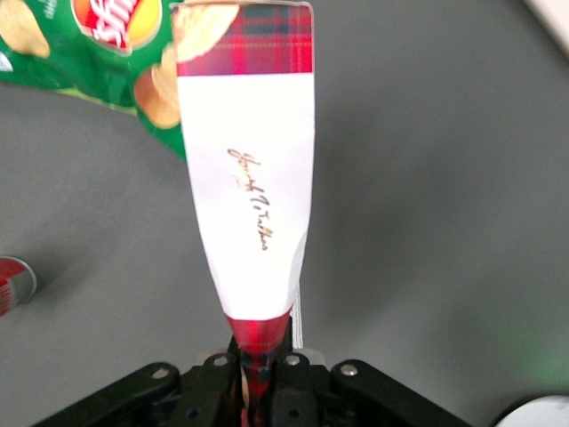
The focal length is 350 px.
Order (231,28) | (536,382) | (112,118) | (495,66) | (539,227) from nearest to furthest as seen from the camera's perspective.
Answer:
(231,28)
(112,118)
(495,66)
(539,227)
(536,382)

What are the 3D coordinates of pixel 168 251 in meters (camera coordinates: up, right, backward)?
(-0.033, -0.119, -0.345)

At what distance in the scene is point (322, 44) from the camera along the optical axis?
33.1 centimetres

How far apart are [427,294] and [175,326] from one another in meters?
0.28

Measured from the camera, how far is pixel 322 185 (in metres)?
0.35

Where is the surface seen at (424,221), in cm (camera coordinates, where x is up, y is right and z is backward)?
(-0.4, 14.8, -37.1)

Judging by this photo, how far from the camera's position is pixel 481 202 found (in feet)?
1.23

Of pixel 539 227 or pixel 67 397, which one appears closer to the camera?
pixel 67 397

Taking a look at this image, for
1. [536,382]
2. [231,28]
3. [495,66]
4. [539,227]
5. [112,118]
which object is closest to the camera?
[231,28]

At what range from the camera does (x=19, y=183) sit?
32.1cm

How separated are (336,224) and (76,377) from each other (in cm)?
31.3

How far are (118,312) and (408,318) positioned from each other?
31.1cm

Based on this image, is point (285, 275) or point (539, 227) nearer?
point (285, 275)

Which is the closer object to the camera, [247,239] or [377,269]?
[247,239]

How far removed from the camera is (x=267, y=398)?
11.9 centimetres

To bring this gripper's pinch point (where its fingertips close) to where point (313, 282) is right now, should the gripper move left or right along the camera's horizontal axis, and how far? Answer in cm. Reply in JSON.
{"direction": "right", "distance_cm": 4.0}

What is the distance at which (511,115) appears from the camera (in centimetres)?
36.3

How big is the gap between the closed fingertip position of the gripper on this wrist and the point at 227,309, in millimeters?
54

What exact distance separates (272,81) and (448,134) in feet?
1.05

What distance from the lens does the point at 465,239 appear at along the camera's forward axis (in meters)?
0.38

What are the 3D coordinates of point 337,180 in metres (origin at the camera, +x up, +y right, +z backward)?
(0.039, 0.052, -0.353)

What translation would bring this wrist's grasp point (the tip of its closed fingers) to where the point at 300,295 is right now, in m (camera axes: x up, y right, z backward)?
(-0.030, 0.027, -0.205)

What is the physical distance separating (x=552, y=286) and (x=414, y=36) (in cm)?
32.5

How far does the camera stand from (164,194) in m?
0.34

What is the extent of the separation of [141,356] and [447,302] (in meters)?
0.34

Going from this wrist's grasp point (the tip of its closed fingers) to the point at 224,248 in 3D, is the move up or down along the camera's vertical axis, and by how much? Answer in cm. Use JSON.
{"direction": "up", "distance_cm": 4.3}

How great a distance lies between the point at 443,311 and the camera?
39.1 cm
